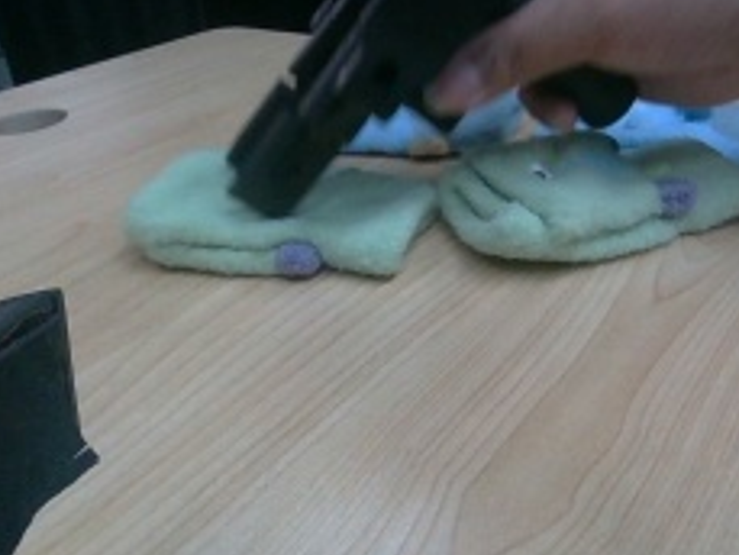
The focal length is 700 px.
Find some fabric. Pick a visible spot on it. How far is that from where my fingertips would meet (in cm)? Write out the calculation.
Where the fingertips would meet: at (408, 343), depth ≈ 11.4 cm
Fabric: at (366, 211), depth ≈ 26.2 cm
Forward = object depth − fingertip depth = 26.2 − 11.4 = 14.8 cm
Right of the fingertips ≈ -0.3 cm
Down from the fingertips ≈ -4.0 cm
Distance = √(forward² + right² + down²) = √(14.8² + (-0.3)² + (-4.0)²) = 15.3 cm
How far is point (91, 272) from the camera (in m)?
0.272
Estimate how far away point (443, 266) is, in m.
0.258
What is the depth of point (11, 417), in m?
0.078
